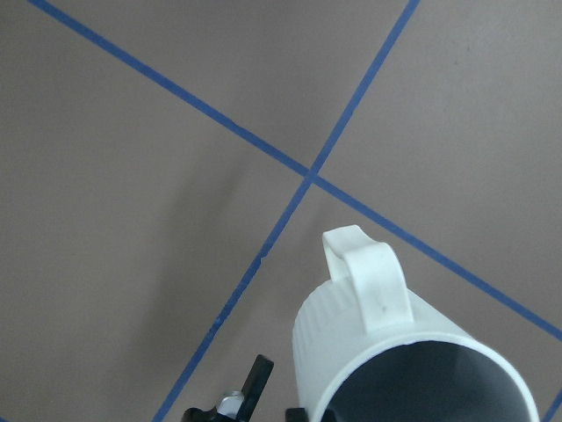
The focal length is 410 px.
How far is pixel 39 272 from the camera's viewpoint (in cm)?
43.9

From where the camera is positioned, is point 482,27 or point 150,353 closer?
point 150,353

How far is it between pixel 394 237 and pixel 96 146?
354 mm

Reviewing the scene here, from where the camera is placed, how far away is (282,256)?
1.541ft

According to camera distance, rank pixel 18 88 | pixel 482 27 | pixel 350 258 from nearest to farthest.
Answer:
1. pixel 350 258
2. pixel 18 88
3. pixel 482 27

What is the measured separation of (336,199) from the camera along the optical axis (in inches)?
18.76

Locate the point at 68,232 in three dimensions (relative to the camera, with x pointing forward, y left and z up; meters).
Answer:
(0.443, 0.231, -0.021)

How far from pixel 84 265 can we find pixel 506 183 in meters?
0.498

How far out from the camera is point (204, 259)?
0.458 meters

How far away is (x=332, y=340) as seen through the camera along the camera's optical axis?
171mm

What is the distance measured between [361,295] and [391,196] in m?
0.336

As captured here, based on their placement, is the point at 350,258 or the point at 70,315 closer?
the point at 350,258

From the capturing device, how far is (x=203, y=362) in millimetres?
459

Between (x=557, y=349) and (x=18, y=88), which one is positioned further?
(x=557, y=349)

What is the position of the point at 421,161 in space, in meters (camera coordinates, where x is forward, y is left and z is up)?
(0.484, -0.165, 0.062)

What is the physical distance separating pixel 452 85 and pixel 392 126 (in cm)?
8.8

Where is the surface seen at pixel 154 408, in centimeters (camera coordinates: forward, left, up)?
(45.5, 14.1, -21.7)

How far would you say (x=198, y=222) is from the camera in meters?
0.458

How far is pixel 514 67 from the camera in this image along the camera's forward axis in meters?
0.491

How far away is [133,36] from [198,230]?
22.1 cm

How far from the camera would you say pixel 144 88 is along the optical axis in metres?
0.448

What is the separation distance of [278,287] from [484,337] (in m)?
0.261

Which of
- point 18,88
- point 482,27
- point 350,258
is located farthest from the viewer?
point 482,27
